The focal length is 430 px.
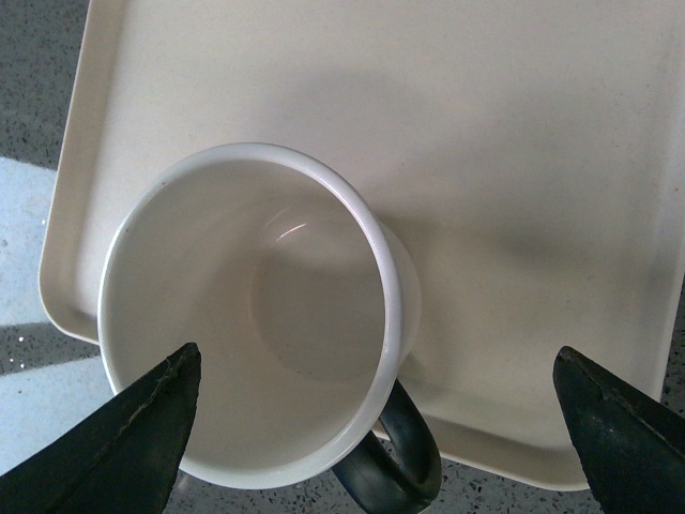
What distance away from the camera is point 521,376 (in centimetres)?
17.3

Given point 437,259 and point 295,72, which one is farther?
point 295,72

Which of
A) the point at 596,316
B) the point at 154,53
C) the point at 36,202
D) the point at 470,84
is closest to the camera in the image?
the point at 596,316

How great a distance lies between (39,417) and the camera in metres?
0.247

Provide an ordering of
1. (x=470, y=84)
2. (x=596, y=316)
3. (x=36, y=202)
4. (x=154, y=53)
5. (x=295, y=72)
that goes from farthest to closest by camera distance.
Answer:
(x=36, y=202), (x=154, y=53), (x=295, y=72), (x=470, y=84), (x=596, y=316)

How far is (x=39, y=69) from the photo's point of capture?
268mm

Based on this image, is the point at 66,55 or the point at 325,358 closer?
the point at 325,358

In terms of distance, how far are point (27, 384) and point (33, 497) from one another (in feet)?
0.813

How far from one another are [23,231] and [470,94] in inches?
10.68

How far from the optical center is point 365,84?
0.202m

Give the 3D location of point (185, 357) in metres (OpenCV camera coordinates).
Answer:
(-0.034, 0.020, 0.091)

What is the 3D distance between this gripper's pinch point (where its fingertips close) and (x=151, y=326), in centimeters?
7.9

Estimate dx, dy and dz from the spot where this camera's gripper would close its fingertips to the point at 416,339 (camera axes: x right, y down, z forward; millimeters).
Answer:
(24, 11, 85)

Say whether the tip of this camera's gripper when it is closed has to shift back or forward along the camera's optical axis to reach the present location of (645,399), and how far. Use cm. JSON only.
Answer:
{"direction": "back", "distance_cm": 2.0}

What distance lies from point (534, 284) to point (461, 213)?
0.042 meters

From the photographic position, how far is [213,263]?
0.167 meters

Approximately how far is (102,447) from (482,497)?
161mm

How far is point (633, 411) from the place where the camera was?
0.250 feet

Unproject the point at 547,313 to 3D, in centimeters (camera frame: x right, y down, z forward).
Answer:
(8.3, 2.1, 17.3)

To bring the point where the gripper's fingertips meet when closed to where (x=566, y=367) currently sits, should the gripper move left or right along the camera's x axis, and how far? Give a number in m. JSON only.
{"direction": "right", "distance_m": 0.043}

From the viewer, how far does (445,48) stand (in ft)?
0.632

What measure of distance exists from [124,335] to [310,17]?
17.5 centimetres

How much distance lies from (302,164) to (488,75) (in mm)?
121

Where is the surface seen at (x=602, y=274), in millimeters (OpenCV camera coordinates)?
(103, 5, 168)

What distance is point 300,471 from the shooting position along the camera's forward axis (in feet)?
0.357

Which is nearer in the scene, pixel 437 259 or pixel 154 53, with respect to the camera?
pixel 437 259

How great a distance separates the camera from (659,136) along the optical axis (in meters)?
0.166
